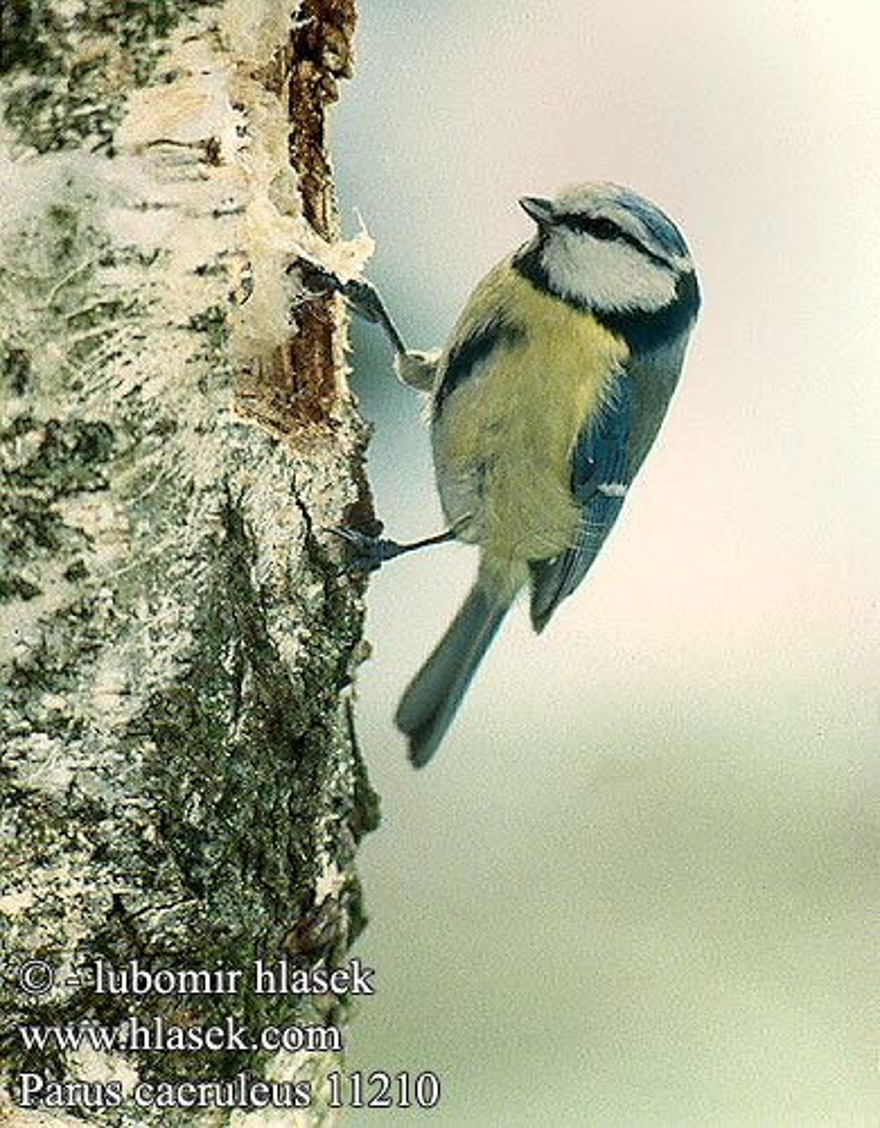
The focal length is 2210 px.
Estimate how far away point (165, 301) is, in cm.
30.9
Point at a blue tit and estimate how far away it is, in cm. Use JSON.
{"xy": [542, 413], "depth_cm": 39.4}
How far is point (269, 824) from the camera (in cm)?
32.7
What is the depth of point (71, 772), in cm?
31.0
